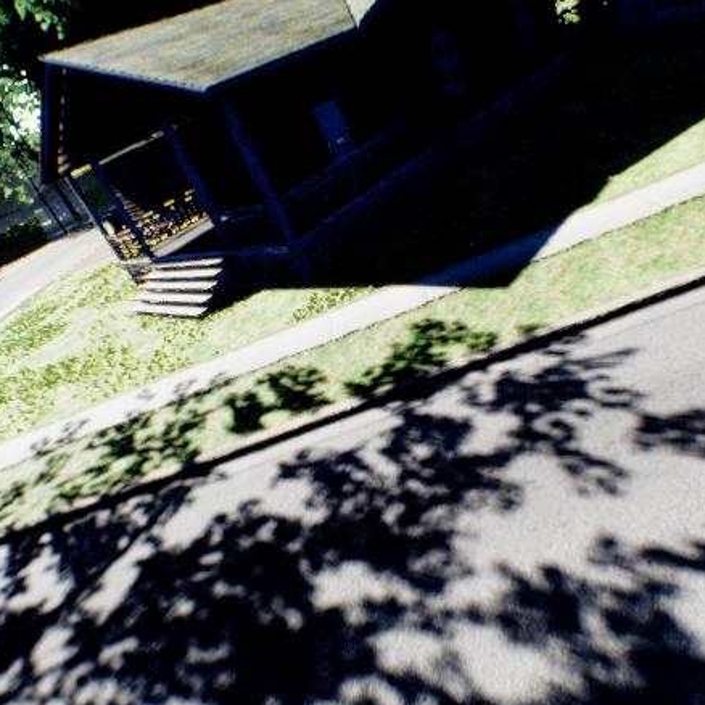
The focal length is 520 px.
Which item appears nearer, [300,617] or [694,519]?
[694,519]

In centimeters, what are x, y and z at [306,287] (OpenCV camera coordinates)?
(-105, -152, 1181)

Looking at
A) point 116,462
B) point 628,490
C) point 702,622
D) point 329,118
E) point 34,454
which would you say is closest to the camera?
point 702,622

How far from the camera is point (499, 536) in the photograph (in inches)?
180

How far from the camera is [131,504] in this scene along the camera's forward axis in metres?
7.31

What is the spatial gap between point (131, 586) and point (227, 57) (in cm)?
968

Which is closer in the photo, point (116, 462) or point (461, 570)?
point (461, 570)

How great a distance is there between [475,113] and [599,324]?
37.3 ft

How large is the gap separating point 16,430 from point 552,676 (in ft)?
39.0

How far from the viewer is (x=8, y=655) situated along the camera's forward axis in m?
5.77

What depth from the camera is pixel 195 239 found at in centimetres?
1716

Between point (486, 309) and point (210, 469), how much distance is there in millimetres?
4600

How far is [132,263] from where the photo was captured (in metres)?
17.5

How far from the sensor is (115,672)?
502 cm

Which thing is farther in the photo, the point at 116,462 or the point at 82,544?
the point at 116,462

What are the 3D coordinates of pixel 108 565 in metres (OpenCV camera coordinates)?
(-2.96, 2.58, 6.38)

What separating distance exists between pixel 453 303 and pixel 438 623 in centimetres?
510

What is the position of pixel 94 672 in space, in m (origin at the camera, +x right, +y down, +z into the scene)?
(-2.50, 3.08, 5.12)

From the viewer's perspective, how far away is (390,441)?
6.21 m

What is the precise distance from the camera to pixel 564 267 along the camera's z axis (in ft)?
25.5

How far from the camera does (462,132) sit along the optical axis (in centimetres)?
1522

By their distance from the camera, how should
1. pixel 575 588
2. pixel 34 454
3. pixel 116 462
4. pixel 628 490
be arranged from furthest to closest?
pixel 34 454 > pixel 116 462 > pixel 628 490 > pixel 575 588

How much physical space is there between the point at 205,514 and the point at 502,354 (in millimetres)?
4265
